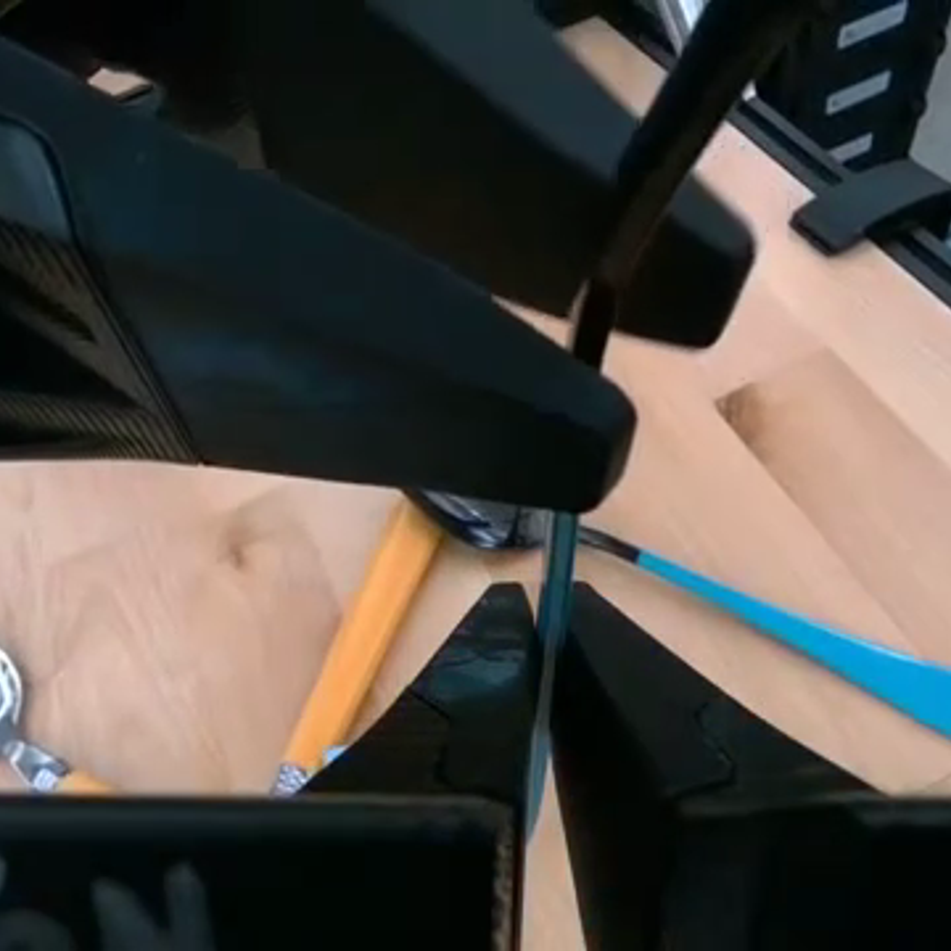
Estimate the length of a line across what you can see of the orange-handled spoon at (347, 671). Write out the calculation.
Actual size ≈ 8.7 cm
Edge pixels: (300, 770), (424, 513)
Apparent size = √((424 - 300)² + (770 - 513)²) = 285 px
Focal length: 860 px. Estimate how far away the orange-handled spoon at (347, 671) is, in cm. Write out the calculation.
Depth = focal length · actual size / apparent size = 860 · 8.7 / 285 = 26.3 cm
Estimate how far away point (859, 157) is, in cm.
57.7
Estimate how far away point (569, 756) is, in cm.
9.1
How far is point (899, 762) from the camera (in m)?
0.212
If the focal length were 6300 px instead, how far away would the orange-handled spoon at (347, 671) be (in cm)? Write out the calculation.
Depth = focal length · actual size / apparent size = 6300 · 8.7 / 285 = 192.3 cm
